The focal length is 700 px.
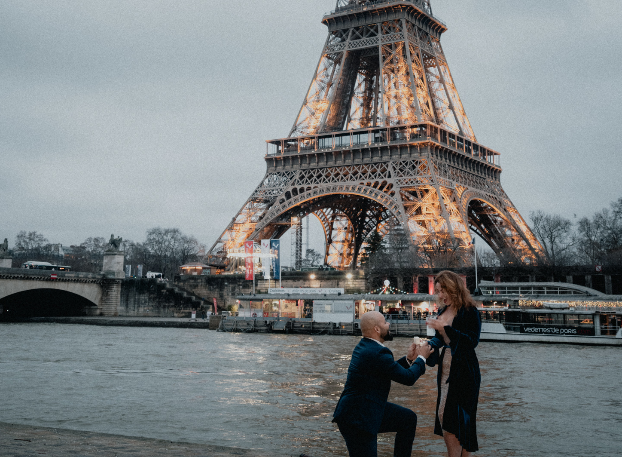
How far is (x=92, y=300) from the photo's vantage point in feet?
228

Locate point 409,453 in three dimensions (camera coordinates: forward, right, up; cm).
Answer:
(654, 90, -207)

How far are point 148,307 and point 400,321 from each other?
1210 inches

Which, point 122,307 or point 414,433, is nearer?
point 414,433

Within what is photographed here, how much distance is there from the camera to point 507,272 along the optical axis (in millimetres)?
62332

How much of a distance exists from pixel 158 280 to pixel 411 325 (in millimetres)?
30928

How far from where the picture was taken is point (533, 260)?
207 feet

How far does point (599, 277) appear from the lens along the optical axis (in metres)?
65.7

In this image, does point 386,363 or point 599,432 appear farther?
point 599,432

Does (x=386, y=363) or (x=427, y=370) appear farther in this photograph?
(x=427, y=370)

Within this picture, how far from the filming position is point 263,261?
6596 cm

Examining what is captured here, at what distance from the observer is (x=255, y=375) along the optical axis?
70.3ft

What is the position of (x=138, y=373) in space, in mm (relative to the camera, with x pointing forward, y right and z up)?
(21222, -5260, -4422)

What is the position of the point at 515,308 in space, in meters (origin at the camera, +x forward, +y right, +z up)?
(46.66, 13.48, -5.28)

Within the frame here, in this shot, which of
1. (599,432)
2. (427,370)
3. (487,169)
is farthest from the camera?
(487,169)

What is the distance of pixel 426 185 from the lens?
185 feet

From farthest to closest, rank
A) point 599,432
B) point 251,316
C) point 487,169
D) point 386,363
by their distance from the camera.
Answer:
point 487,169, point 251,316, point 599,432, point 386,363

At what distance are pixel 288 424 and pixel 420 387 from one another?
25.1 feet

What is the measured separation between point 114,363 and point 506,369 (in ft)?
45.6

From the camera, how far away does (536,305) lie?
1876 inches

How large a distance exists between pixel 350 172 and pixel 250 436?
170 feet

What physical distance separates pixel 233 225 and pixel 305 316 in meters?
12.5

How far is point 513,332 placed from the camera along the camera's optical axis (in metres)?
45.9
